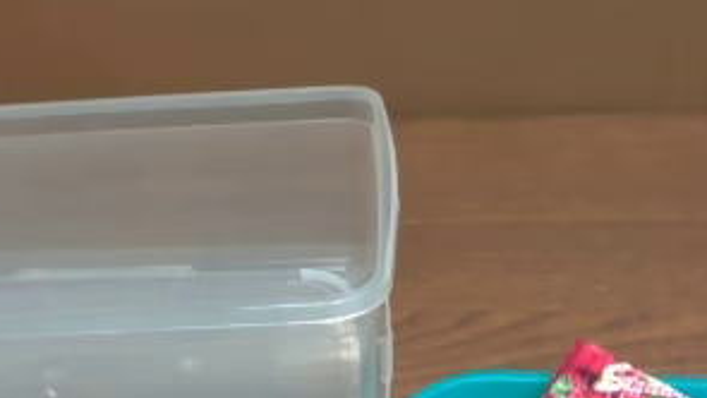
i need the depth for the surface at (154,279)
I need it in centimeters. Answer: Approximately 43.3 cm.
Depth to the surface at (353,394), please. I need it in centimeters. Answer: The camera is 25.9 cm from the surface at (353,394).
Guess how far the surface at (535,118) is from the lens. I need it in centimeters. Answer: Its depth is about 60.7 cm.
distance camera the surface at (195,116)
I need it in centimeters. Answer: That's 39.5 cm.
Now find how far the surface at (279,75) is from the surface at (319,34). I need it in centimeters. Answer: I get 4.8 cm.
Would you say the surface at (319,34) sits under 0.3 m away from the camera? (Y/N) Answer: N.
